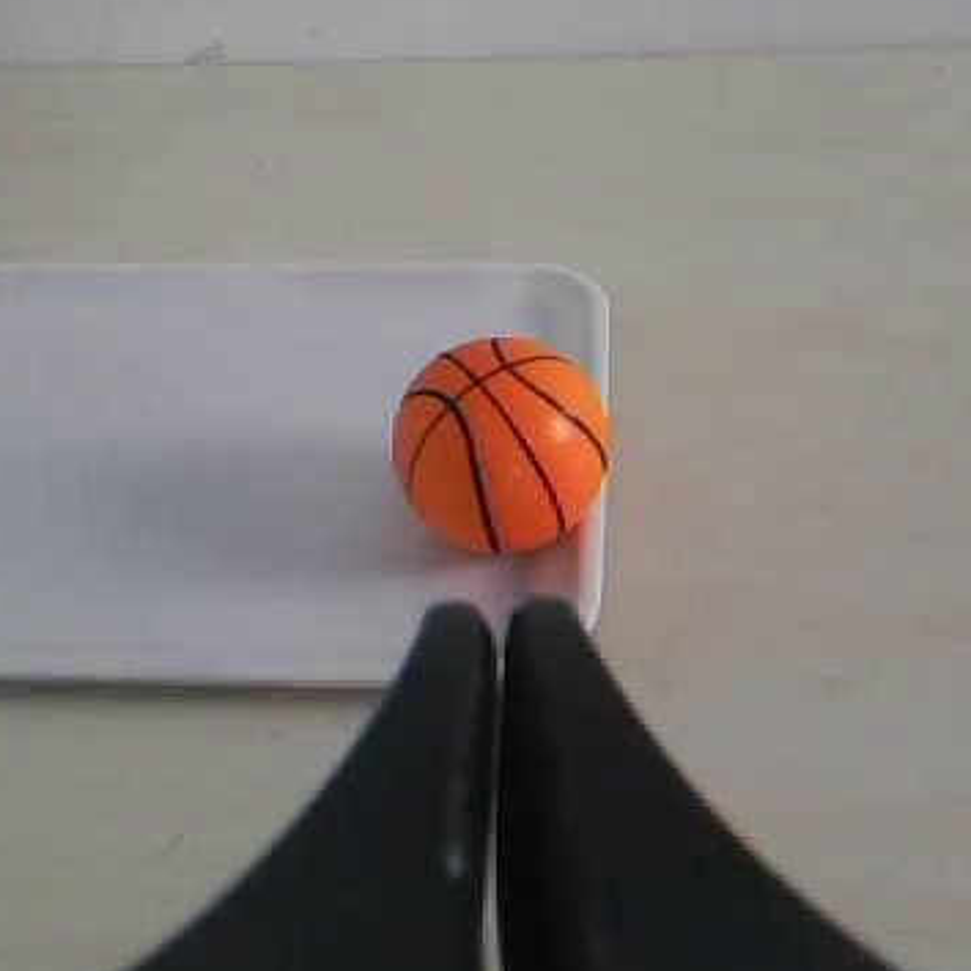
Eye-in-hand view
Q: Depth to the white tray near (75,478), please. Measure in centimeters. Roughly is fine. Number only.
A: 43
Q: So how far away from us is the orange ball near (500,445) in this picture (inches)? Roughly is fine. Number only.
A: 14
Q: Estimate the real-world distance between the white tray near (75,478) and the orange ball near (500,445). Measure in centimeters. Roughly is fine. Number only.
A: 16
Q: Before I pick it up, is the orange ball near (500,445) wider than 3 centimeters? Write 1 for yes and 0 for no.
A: 1
